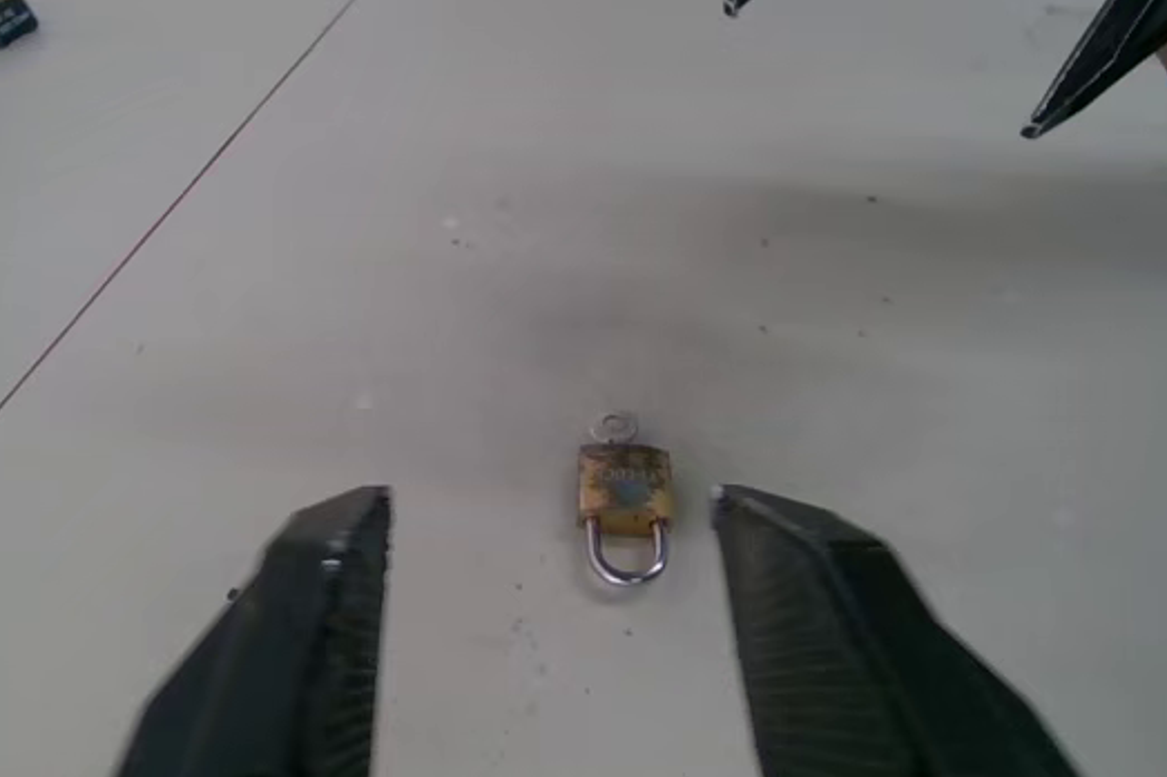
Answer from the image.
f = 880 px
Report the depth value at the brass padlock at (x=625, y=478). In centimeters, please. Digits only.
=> 22.3
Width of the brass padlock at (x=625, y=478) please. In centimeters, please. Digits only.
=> 2.3
